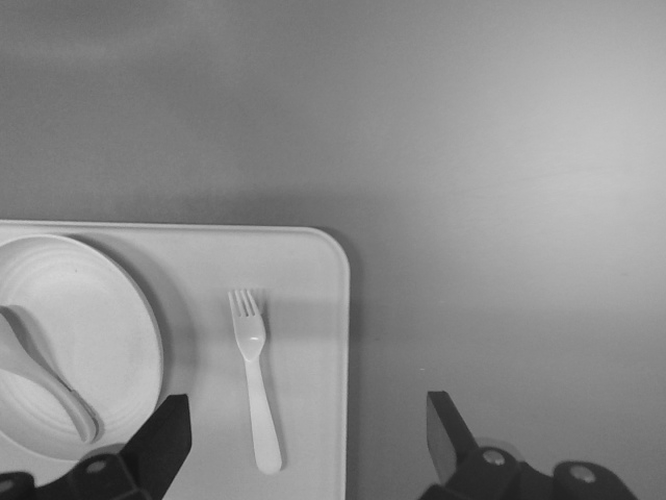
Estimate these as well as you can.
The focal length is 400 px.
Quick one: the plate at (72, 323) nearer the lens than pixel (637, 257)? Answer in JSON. {"result": false}
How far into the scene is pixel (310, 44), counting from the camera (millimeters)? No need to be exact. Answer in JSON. {"result_mm": 289}
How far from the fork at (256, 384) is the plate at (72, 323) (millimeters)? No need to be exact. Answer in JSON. {"result_mm": 171}
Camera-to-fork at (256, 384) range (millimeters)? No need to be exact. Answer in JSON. {"result_mm": 324}
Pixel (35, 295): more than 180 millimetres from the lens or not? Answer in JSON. {"result": true}
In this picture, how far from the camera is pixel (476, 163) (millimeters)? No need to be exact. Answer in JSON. {"result_mm": 281}
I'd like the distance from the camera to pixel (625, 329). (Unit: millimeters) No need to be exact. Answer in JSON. {"result_mm": 279}
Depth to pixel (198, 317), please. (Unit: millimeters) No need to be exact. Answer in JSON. {"result_mm": 328}
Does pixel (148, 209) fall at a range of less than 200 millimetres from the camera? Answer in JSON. {"result": false}
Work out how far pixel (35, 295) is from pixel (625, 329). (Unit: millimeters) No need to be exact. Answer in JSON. {"result_mm": 468}
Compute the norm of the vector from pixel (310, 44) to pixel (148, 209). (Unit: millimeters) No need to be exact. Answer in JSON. {"result_mm": 181}
